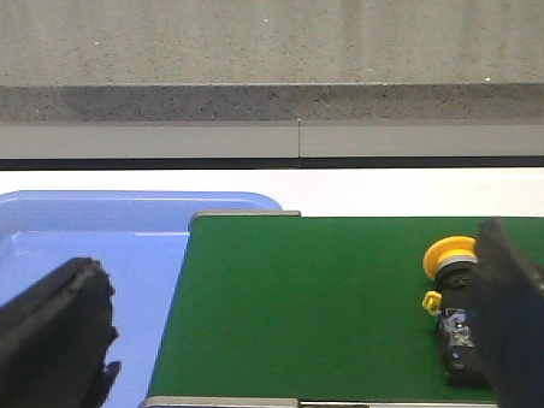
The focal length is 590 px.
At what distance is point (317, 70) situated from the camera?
0.573 metres

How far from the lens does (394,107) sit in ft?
1.818

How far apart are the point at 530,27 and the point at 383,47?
0.183 m

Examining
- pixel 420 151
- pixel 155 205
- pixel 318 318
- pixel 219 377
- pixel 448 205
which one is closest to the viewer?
pixel 219 377

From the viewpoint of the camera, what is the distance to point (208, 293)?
36.3 centimetres

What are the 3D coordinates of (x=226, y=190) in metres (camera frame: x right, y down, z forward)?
(-0.039, -0.012, 0.517)

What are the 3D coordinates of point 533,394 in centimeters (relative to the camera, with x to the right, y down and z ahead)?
(3.9, 2.8, 9.1)

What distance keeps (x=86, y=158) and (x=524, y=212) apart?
0.426 metres

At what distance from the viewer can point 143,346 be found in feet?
1.387

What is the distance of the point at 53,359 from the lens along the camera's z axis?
0.091 meters

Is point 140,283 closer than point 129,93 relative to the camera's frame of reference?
Yes

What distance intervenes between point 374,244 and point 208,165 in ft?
0.856

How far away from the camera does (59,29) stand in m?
0.689

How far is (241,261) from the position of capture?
0.384 metres

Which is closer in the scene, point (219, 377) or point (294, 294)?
point (219, 377)

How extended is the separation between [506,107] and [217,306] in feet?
1.150

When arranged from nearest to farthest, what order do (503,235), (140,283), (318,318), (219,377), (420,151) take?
(503,235), (219,377), (318,318), (140,283), (420,151)

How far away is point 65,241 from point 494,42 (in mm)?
471

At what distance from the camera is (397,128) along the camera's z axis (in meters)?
0.568

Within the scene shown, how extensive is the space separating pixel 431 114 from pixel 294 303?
28.5 centimetres

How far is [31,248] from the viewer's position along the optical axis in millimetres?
509

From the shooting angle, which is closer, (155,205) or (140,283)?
(140,283)

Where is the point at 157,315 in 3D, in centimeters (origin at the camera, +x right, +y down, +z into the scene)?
(-8.4, 8.1, 44.4)
